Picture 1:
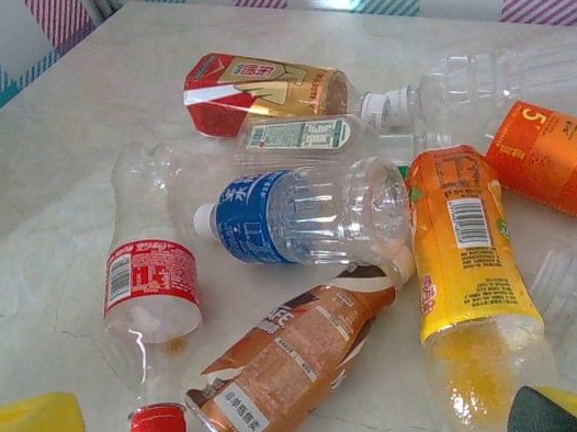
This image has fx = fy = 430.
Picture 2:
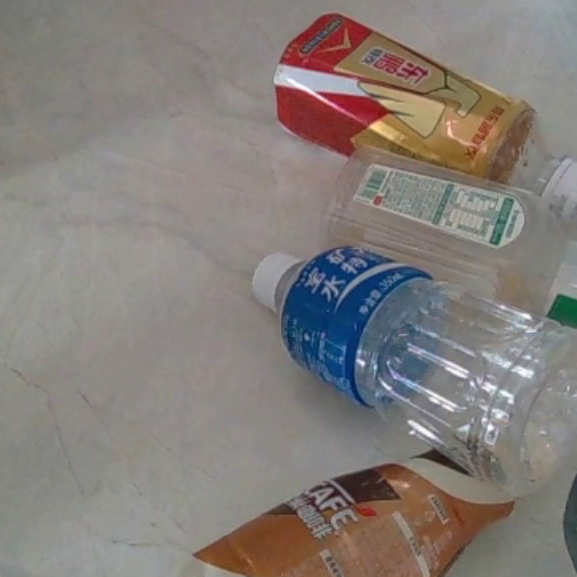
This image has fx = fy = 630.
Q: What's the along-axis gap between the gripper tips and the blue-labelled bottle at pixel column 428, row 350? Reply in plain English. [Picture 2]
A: 13.1 centimetres forward.
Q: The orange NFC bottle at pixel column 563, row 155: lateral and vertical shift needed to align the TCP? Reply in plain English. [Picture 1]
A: Translate 17.0 centimetres right and 0.8 centimetres up.
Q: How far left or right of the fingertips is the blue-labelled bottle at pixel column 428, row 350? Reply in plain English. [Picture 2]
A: Estimate: 6.8 centimetres right.
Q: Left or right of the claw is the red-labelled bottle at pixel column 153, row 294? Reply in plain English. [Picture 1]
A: Left!
